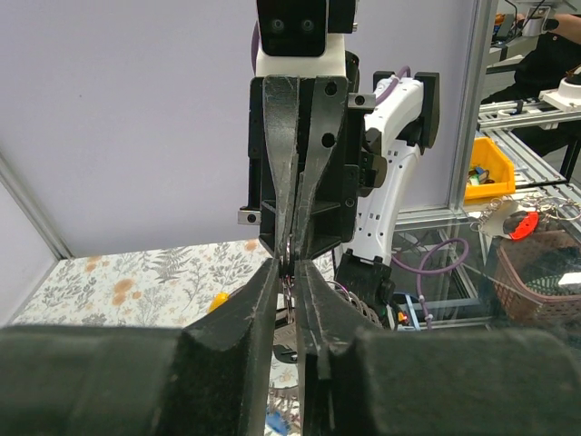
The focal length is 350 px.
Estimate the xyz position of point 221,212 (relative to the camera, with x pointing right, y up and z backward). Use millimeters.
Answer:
(-179, 27, -883)

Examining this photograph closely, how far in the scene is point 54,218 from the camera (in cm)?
89.4

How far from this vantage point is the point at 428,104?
1.677ft

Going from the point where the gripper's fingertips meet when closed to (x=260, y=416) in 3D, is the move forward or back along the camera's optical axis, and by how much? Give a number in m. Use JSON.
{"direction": "back", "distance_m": 0.068}

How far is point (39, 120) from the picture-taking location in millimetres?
743

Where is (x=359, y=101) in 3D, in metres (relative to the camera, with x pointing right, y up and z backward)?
(0.043, 0.077, -0.224)

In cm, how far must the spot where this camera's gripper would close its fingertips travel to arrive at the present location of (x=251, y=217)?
9.4

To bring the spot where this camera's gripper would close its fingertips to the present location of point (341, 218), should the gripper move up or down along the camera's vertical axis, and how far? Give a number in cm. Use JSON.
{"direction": "up", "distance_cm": 2.1}

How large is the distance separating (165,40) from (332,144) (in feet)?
1.982

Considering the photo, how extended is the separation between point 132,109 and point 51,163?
0.251 metres

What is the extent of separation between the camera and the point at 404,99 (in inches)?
18.19

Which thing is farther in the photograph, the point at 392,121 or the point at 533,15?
the point at 533,15

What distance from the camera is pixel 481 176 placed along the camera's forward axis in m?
0.907

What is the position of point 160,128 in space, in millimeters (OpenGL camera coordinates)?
(-285, 203, -755)

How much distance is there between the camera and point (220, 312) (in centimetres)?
8.9

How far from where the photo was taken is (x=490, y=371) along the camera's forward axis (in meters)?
0.031

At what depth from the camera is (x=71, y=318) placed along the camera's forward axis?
29.18 inches

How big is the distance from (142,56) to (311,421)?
2.487 feet

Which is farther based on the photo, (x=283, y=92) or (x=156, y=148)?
(x=156, y=148)

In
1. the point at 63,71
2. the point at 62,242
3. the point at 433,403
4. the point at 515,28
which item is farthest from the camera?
the point at 515,28

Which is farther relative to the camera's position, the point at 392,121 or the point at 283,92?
the point at 392,121

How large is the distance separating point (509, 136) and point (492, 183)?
316 mm

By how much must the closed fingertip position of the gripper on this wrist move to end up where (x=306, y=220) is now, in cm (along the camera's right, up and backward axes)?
(1.0, 2.0, -1.5)

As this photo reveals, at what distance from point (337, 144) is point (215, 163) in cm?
65.0

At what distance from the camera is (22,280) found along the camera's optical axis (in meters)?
0.832

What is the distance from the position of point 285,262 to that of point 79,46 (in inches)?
28.93

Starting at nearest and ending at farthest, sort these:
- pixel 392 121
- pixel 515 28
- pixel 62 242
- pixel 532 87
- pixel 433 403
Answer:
pixel 433 403 → pixel 392 121 → pixel 62 242 → pixel 515 28 → pixel 532 87
